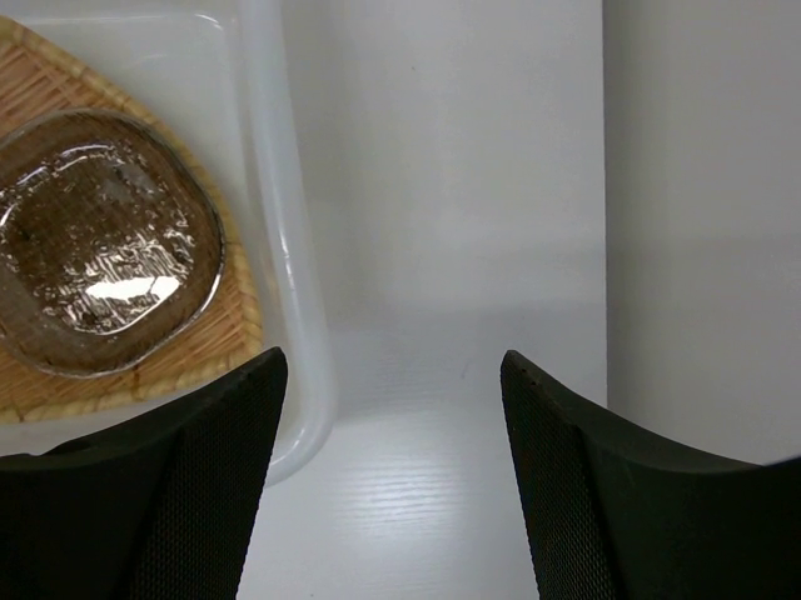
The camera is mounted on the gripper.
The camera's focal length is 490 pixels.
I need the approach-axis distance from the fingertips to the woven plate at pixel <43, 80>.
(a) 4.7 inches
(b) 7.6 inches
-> b
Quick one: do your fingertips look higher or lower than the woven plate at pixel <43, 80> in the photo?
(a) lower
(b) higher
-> a
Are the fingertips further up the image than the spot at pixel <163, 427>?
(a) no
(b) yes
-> b
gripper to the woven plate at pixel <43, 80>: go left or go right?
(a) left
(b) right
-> a
